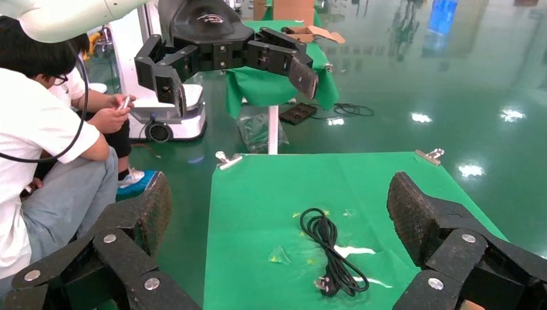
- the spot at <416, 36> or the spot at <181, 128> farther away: spot at <416, 36>
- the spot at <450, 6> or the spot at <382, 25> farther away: spot at <450, 6>
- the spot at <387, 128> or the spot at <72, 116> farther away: spot at <387, 128>
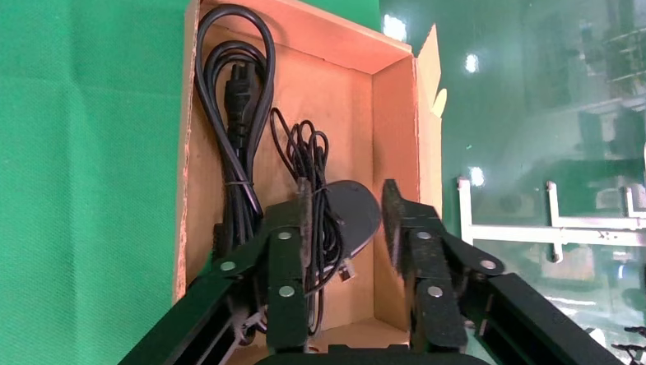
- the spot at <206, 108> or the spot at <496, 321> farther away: spot at <206, 108>
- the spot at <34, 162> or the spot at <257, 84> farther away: spot at <257, 84>
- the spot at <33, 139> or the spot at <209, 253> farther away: spot at <209, 253>
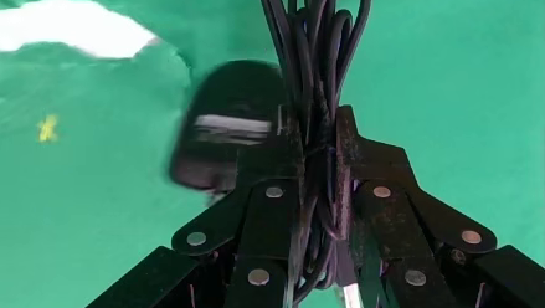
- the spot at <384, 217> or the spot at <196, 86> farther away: spot at <196, 86>
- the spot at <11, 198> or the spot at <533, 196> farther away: spot at <533, 196>
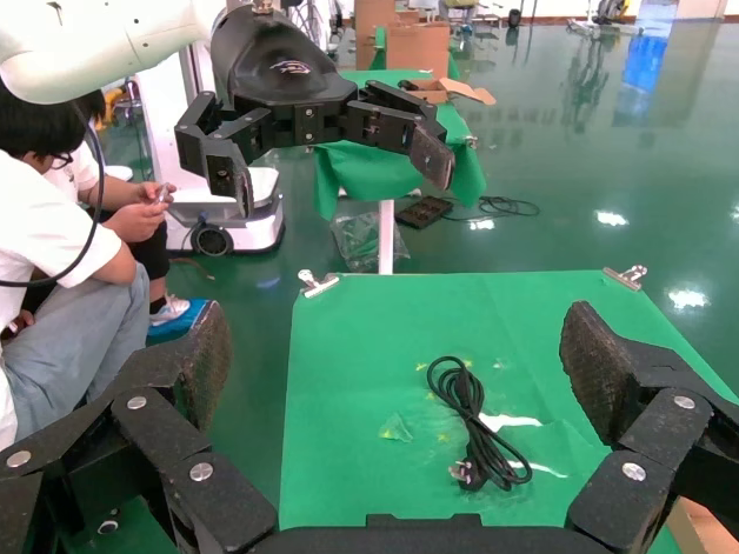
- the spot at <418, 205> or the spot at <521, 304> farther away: spot at <418, 205>
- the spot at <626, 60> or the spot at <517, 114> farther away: spot at <626, 60>
